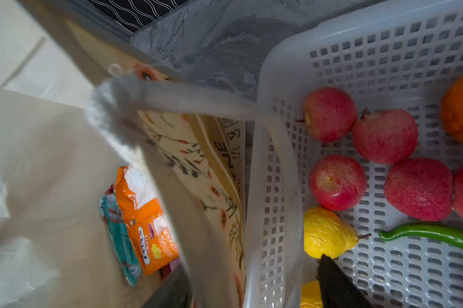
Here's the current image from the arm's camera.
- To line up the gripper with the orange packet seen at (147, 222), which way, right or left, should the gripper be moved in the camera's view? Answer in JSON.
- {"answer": "left"}
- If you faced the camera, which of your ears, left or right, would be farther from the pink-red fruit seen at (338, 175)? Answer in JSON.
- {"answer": "right"}
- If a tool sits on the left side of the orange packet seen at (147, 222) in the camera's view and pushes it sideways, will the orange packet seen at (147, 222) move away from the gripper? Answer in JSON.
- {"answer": "no"}
